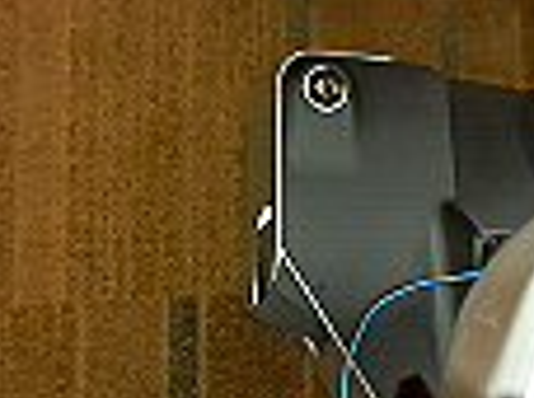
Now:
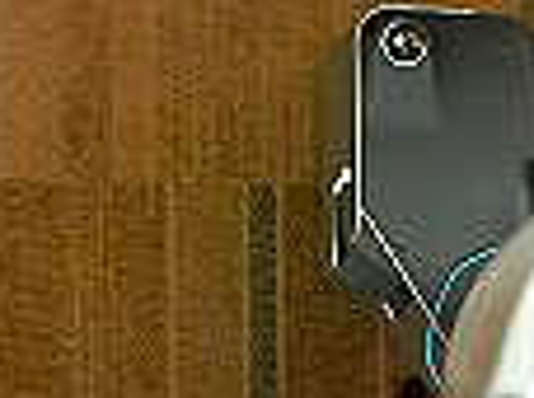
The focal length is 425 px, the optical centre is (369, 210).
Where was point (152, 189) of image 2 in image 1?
[59, 312]
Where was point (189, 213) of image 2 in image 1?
[102, 334]
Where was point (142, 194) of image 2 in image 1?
[48, 318]
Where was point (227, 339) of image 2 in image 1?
out of view
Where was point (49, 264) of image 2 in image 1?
out of view
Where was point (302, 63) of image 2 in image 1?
[228, 171]
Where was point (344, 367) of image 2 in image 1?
out of view
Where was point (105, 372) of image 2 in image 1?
out of view
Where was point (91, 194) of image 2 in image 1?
out of view
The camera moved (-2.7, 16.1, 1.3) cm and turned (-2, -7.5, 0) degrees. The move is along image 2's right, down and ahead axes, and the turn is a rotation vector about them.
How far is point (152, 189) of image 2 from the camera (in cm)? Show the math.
Same point in image 1: (59, 312)
Lens distortion: small
Without the rotation = (59, 312) rotated by (2, 7.5, 0) degrees = (139, 289)
Parallax in y = 289 - 189 = 100 px
Pixels from centre = 289 - 210 = 79 px
Depth = (focal length · move down - pixels from centre · move ahead) / parallax = (425 · 16.1 - 79 · 1.3) / 100 = (6842.5 - 102.7) / 100 = 6739.8 / 100 = 67.4 cm
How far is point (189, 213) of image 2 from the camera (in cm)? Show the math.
Same point in image 1: (102, 334)
Lens distortion: small
Without the rotation = (102, 334) rotated by (2, 7.5, 0) degrees = (176, 310)
Parallax in y = 310 - 213 = 97 px
Pixels from centre = 310 - 210 = 100 px
Depth = (focal length · move down - pixels from centre · move ahead) / parallax = (425 · 16.1 - 100 · 1.3) / 97 = (6842.5 - 130) / 97 = 6712.5 / 97 = 69.2 cm
